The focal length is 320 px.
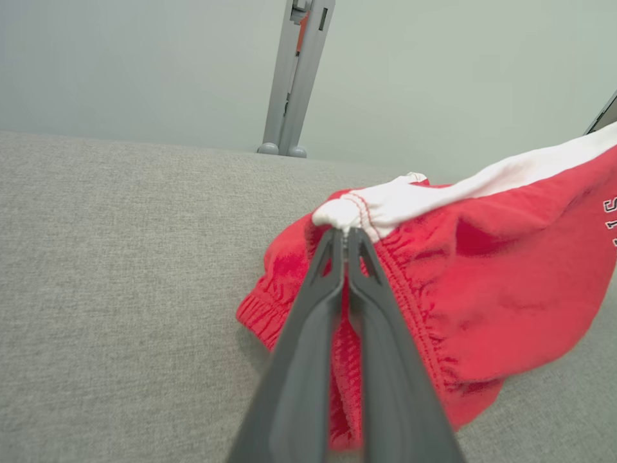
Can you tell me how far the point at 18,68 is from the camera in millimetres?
447

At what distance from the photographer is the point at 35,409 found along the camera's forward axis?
130mm

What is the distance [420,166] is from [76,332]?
0.787 meters

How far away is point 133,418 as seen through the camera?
0.448 ft

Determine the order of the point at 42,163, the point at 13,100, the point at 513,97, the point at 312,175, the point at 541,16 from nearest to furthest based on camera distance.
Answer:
1. the point at 42,163
2. the point at 312,175
3. the point at 13,100
4. the point at 541,16
5. the point at 513,97

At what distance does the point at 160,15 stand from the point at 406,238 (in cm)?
52.5

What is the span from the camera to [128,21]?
1.468 feet

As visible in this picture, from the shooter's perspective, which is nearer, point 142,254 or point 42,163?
point 142,254

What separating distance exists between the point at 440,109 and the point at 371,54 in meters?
0.230

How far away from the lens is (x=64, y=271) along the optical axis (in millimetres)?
177

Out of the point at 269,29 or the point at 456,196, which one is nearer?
the point at 456,196

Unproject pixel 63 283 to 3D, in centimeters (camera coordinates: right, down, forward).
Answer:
(-12.9, 2.8, 17.3)

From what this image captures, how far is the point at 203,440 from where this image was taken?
13.7 centimetres

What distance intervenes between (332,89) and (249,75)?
0.161m

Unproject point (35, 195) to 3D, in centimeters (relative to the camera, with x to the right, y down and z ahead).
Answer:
(-18.2, -2.4, 21.6)

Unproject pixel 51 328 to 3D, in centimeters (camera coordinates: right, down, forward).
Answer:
(-12.2, 4.6, 15.4)

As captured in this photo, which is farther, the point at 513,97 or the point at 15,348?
the point at 513,97

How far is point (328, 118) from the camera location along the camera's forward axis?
2.091 feet

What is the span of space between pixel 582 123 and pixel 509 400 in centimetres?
113.4

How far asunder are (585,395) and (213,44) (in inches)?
24.21

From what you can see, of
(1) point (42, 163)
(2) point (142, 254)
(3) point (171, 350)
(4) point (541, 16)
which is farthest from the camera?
(4) point (541, 16)

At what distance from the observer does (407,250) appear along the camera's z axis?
0.118m

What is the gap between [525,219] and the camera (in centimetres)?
15.5
